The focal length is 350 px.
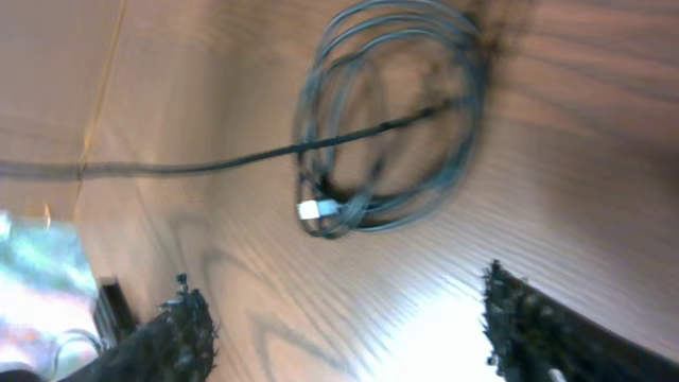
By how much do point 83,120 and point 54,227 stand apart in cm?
25.7

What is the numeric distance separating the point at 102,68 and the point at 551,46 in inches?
33.05

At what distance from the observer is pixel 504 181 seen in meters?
0.17

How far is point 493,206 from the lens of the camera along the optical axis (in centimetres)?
17.7

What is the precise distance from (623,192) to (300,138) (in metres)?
0.21

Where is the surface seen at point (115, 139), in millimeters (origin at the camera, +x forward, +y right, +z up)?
(633, -410, 93)

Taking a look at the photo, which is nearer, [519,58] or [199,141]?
[519,58]

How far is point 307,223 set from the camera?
10.47 inches

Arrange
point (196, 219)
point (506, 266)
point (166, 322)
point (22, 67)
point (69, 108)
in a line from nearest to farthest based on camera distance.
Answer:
point (166, 322), point (506, 266), point (196, 219), point (22, 67), point (69, 108)

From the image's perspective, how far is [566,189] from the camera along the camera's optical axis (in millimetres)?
157

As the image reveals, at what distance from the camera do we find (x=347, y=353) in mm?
226

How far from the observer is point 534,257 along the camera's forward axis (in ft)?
0.53

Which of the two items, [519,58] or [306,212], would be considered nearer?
[519,58]

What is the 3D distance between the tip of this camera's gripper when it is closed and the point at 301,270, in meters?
0.17

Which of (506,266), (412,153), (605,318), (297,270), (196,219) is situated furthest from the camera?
(196,219)

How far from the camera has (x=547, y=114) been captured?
16.5cm

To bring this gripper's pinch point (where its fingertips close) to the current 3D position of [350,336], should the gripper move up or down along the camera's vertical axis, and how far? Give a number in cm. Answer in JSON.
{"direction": "down", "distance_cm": 6.2}

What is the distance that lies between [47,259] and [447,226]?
0.95 metres

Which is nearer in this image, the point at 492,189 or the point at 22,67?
the point at 492,189

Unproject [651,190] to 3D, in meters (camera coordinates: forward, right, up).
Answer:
(0.137, 0.127, 0.000)

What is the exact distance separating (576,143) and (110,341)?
0.55 meters

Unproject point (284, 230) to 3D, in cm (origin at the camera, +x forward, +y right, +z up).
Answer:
(28.2, -4.2, -3.4)

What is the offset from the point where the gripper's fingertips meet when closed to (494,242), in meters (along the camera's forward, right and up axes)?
(0.079, 0.081, 0.008)

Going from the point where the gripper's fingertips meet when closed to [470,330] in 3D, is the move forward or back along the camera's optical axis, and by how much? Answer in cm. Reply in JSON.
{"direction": "forward", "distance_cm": 8.2}

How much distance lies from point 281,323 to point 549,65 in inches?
9.70

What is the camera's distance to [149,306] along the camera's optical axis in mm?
446

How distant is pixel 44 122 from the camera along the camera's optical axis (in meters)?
0.70
